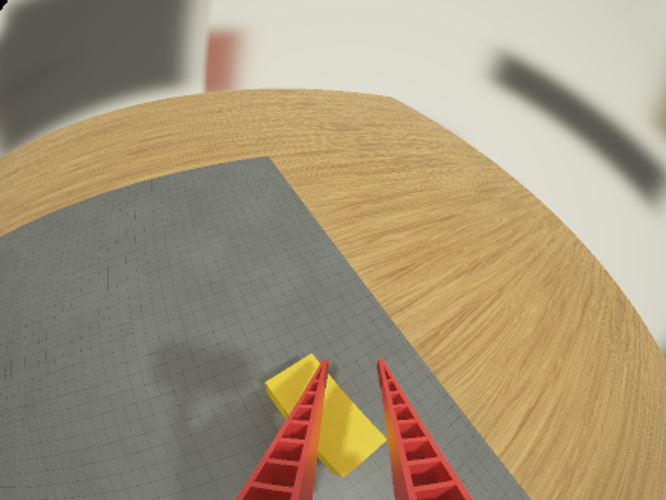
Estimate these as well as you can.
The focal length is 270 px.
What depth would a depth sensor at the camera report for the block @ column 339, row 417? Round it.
15 centimeters.
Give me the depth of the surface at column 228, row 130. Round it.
232 centimeters.
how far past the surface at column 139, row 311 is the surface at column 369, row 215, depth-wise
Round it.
158 centimeters.
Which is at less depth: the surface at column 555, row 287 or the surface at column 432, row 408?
The surface at column 432, row 408.
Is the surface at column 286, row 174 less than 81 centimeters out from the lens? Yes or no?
No.
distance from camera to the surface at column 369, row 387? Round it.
20 centimeters.
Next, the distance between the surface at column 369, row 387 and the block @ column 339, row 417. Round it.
6 centimeters.
